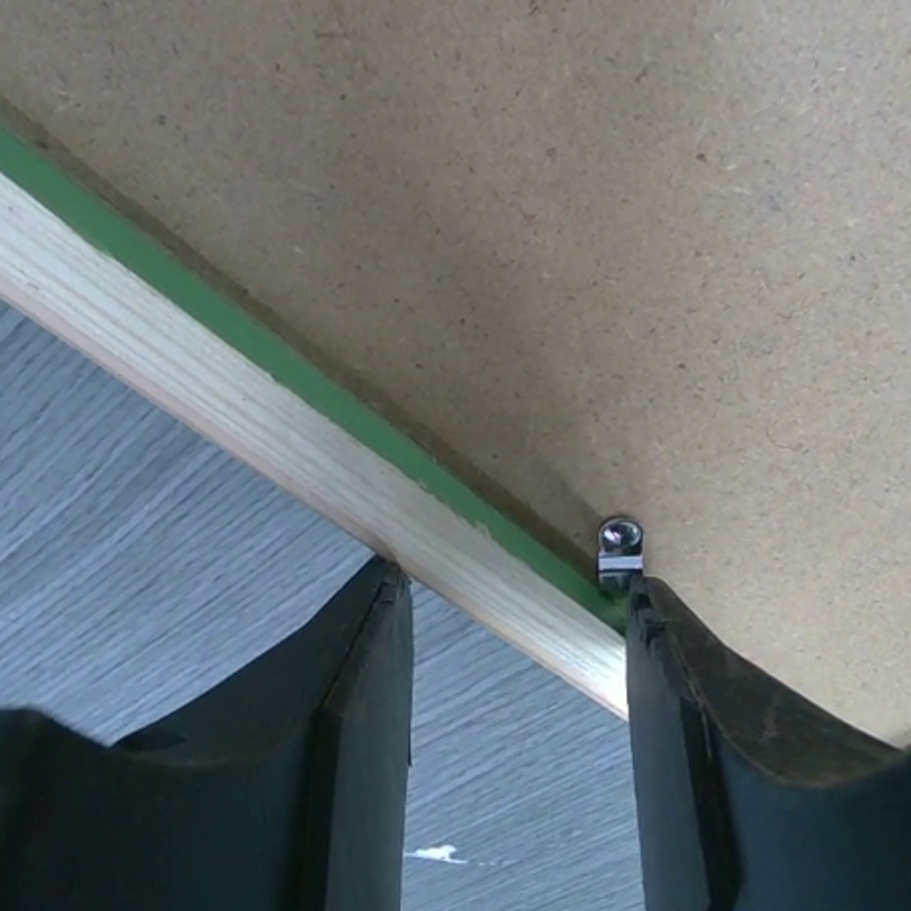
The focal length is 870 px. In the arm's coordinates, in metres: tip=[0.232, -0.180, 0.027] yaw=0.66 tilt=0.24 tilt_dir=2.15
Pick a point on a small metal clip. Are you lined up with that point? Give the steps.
Small metal clip: pixel (619, 531)
Where the gripper would land: (528, 588)
Error right in the picture ~ 0.016 m
Error up in the picture ~ 0.006 m
Picture right, in the arm's axes = (cos(yaw), sin(yaw)) = (cos(0.66), sin(0.66)) = (0.790, 0.613)
Picture up, in the arm's axes = (-sin(yaw), cos(yaw)) = (-0.613, 0.790)
Move = error right * picture right + error up * picture up = 0.016 * (0.790, 0.613) + 0.006 * (-0.613, 0.790) = (0.009, 0.015) m
Target = tip + move = (0.232, -0.180) + (0.009, 0.015) = (0.241, -0.165) m
Length of the move = sqrt(0.009**2 + 0.015**2) = 0.017 m
Lined up (within 0.02 m)? 0.017 < 0.02, so yes
